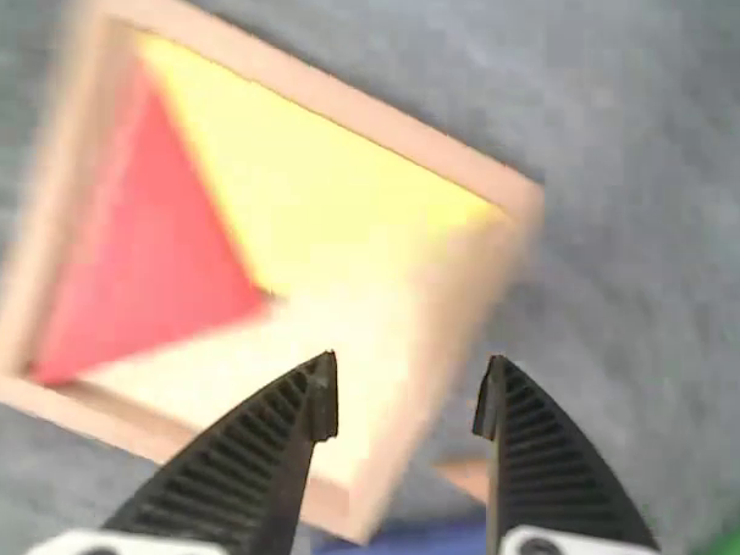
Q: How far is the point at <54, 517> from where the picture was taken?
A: 17.7 centimetres.
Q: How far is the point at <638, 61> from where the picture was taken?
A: 15.2 centimetres.
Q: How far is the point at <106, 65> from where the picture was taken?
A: 14.0 centimetres.
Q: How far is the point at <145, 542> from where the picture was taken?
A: 7.4 centimetres.
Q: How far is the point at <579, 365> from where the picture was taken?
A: 17.4 centimetres.
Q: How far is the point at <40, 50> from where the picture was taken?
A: 14.5 centimetres.
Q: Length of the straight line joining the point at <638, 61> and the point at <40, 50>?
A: 15.9 centimetres.
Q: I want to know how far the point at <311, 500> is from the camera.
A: 17.3 centimetres.
